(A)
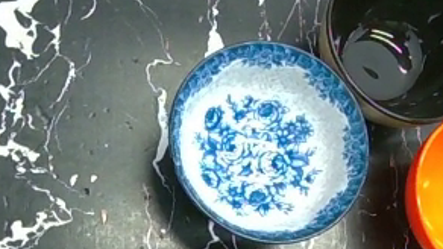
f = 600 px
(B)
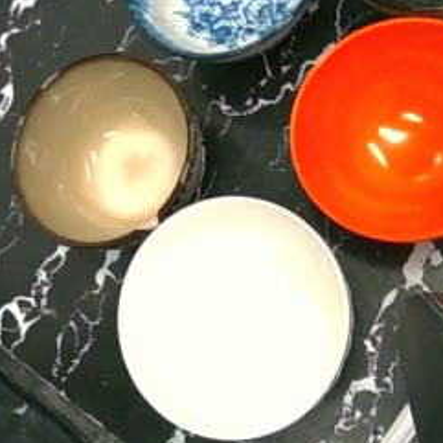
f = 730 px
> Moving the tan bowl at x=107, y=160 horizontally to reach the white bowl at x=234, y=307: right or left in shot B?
right
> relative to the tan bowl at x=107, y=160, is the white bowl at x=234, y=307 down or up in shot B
down
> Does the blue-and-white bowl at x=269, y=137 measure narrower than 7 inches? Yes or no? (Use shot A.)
yes
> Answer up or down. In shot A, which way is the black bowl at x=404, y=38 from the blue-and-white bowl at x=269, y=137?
up
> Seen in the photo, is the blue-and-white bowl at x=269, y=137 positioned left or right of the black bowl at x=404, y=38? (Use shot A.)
left
